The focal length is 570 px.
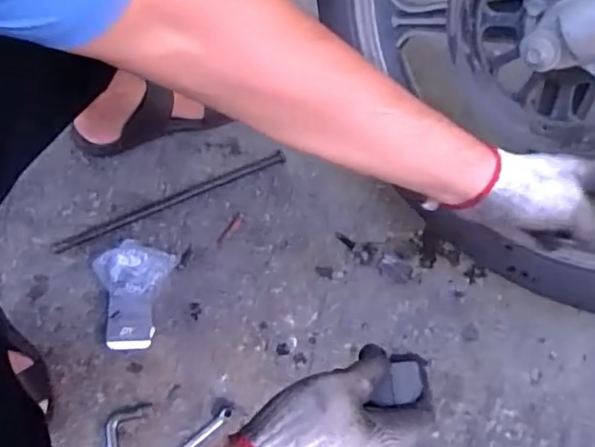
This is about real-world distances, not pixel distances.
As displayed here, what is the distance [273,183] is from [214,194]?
86 millimetres

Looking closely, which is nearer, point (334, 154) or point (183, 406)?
point (334, 154)

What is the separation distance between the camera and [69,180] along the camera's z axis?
0.83m

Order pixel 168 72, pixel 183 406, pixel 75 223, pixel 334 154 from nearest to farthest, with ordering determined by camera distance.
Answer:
pixel 168 72
pixel 334 154
pixel 183 406
pixel 75 223

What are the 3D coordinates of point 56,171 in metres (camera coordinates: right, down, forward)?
(-0.353, -0.076, 0.838)

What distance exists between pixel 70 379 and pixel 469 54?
619 millimetres

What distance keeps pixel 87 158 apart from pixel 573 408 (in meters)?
0.75

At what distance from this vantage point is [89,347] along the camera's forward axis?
2.483ft

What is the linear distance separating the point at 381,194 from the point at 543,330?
28.2 cm

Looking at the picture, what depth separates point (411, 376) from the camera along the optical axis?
40.3 centimetres

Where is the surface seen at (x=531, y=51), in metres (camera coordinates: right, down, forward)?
(0.176, -0.129, 0.428)

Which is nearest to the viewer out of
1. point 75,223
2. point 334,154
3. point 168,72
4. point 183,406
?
point 168,72

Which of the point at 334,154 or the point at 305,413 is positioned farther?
the point at 334,154

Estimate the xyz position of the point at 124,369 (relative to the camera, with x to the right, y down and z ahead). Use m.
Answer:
(-0.227, 0.192, 0.749)

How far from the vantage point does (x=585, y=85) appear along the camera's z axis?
49.0 centimetres

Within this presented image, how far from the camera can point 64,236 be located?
80.4 centimetres

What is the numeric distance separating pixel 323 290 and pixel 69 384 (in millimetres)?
353

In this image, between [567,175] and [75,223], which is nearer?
[567,175]

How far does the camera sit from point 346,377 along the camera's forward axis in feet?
1.24

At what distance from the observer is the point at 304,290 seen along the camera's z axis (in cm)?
77.6

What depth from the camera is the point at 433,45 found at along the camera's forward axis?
1.946 ft

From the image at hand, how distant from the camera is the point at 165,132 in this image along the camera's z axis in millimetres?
835

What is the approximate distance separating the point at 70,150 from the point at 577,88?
0.67m
